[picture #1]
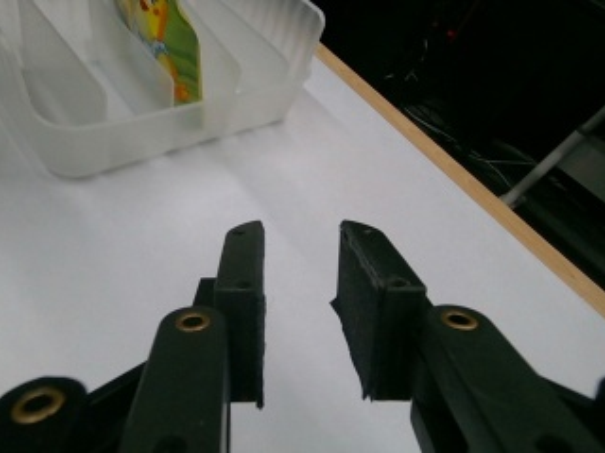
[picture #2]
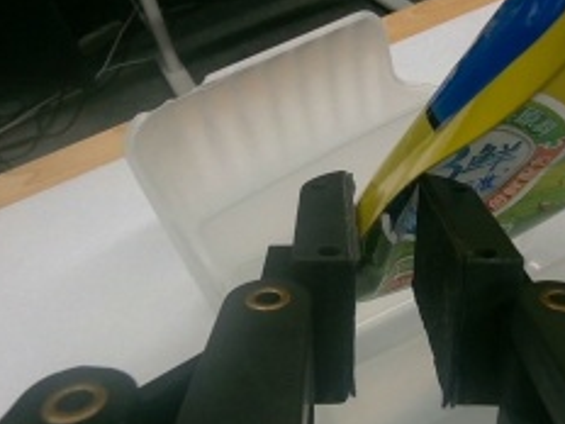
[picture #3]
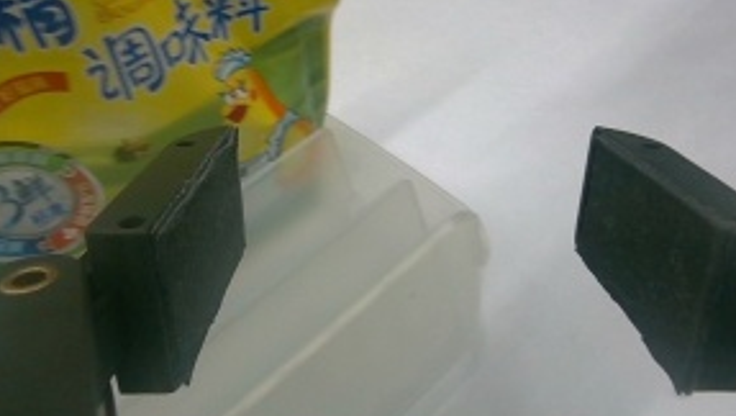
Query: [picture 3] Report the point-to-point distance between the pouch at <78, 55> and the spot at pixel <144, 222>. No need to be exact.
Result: 94 millimeters.
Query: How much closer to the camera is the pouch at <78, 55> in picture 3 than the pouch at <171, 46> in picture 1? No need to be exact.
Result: 105 millimeters.
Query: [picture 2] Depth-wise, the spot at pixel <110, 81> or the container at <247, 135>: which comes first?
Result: The container at <247, 135>.
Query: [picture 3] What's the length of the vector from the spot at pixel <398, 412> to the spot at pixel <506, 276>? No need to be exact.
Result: 73 millimeters.
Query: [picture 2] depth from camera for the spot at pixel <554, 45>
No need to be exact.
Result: 70 millimeters.
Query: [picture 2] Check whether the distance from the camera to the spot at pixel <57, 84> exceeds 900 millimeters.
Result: Yes.
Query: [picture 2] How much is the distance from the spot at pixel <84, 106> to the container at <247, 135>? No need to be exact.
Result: 1639 millimeters.
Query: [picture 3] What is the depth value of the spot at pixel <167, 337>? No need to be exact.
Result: 79 millimeters.
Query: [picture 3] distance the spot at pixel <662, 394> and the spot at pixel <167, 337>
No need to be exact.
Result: 177 millimeters.
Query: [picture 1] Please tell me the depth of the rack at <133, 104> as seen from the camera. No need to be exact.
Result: 315 millimeters.
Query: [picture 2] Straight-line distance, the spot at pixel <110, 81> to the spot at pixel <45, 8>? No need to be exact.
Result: 375 millimeters.
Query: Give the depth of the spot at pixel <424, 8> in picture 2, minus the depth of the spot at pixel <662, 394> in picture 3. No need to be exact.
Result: 251 millimeters.
